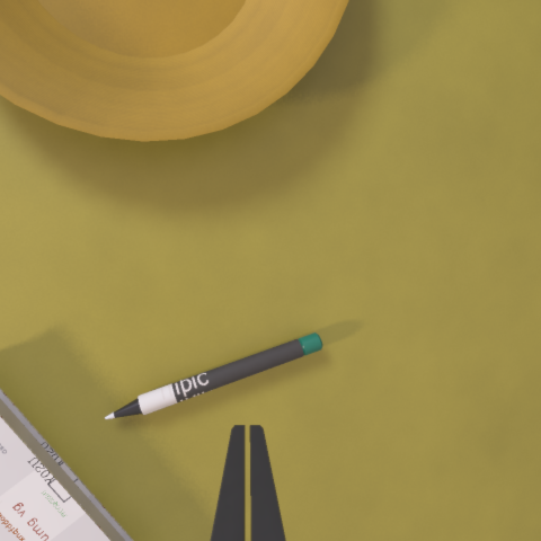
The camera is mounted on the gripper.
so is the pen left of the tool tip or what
yes
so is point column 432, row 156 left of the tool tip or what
no
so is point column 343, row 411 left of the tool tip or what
no
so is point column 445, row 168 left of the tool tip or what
no
